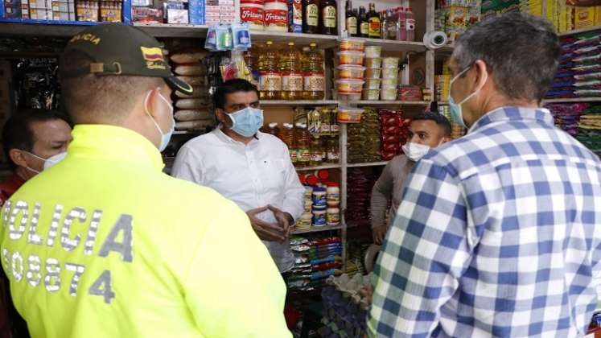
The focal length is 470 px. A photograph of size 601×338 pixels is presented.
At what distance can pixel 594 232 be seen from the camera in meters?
1.16

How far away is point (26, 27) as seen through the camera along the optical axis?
266 cm

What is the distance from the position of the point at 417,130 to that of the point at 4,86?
2793 mm

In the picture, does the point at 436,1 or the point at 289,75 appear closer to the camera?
the point at 289,75

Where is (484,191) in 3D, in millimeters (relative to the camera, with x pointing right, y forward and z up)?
(406, 1033, -51)

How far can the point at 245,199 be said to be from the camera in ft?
9.01

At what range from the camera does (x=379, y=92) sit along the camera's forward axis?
4.03m

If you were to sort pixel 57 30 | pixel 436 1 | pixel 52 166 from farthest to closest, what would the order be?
pixel 436 1 > pixel 57 30 > pixel 52 166

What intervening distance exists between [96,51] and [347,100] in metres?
3.02

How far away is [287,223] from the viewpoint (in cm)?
271

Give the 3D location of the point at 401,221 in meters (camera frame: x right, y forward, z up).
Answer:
(0.25, 1.14, -0.13)

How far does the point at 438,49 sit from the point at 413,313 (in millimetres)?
3480

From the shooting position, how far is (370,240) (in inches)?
162

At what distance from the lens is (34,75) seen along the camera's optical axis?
321 cm

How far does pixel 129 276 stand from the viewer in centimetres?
80

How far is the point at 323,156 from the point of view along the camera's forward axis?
151 inches

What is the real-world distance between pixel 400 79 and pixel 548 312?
3.60 meters

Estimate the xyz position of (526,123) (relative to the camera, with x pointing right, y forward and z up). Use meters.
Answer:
(0.55, 1.14, 0.11)

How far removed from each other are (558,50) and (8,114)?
3379 mm

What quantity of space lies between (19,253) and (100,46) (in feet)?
1.47

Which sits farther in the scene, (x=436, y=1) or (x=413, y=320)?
(x=436, y=1)

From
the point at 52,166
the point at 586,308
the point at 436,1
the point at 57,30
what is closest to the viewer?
the point at 52,166

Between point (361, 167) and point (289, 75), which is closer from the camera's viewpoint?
point (289, 75)
